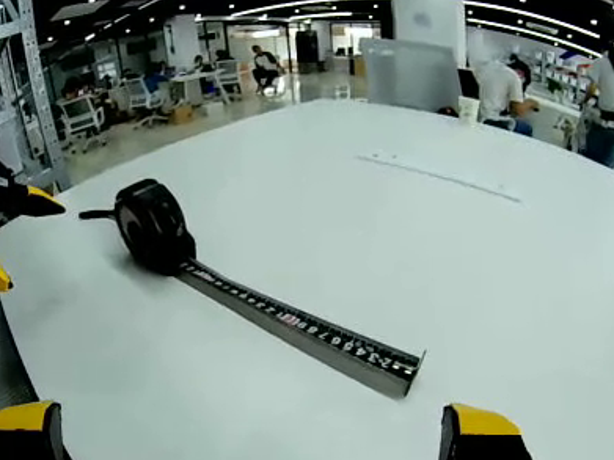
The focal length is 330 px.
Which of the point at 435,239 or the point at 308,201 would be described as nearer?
the point at 435,239

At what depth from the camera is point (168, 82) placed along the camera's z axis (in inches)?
177.09

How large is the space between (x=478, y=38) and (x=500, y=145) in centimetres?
573.1

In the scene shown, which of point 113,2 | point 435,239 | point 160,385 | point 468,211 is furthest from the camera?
point 113,2

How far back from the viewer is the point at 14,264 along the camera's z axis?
31.3 cm

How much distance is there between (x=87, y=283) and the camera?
0.286 m

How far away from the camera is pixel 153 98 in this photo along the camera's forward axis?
4389 millimetres

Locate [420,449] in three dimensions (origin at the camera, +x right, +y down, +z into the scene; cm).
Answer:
(7.4, 12.9, 16.1)

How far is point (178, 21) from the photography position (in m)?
4.635

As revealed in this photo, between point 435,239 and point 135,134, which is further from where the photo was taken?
point 135,134

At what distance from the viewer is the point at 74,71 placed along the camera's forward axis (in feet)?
13.485

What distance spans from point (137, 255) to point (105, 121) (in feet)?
16.968

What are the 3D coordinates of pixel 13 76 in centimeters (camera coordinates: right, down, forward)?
(-125.5, -72.6, 92.1)

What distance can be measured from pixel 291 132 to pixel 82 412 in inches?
27.02

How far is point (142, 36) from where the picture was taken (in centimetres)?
457.1

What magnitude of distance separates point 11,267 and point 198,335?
0.313 meters

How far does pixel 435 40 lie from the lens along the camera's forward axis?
3.742 meters

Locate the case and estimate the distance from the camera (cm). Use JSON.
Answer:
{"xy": [157, 225], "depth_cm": 28.5}
